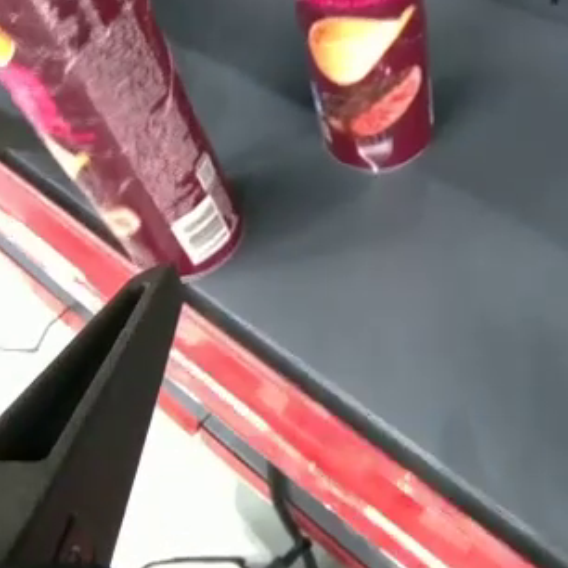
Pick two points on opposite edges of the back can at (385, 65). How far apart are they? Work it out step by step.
Real size ≈ 5.7 cm
Edges: (313, 74), (429, 60)
Size in pixels = √((429 − 313)² + (74 − 60)²) = 117 px
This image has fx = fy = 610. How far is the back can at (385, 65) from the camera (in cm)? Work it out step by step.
Depth = focal length × real size / size in pixels = 610 × 5.7 / 117 = 29.7 cm
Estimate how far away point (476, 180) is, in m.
0.332
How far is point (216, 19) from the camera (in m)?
0.436
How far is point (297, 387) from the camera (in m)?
0.286
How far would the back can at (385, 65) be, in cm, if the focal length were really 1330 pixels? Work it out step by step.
Depth = focal length × real size / size in pixels = 1330 × 5.7 / 117 = 64.8 cm
